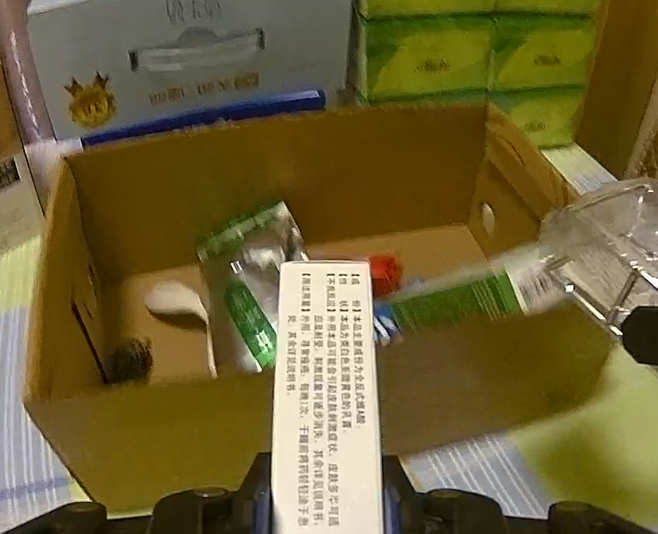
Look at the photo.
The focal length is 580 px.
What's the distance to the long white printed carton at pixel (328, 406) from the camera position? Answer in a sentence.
From where the picture was taken, the long white printed carton at pixel (328, 406) is about 134 millimetres away.
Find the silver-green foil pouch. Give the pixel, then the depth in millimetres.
(250, 290), 354 millimetres
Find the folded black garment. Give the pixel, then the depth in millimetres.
The camera can't see the folded black garment from here.
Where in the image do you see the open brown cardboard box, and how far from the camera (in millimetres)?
(196, 422), 263 millimetres
